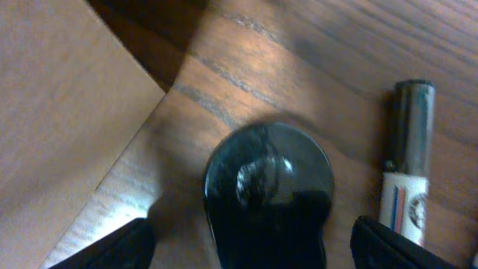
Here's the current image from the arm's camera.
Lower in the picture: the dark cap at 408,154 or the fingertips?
the fingertips
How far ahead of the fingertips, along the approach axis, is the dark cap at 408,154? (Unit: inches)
0.7 inches
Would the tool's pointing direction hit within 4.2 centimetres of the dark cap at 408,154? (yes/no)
no
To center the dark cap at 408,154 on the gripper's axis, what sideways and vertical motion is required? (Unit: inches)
right by 2.4 inches, up by 1.0 inches
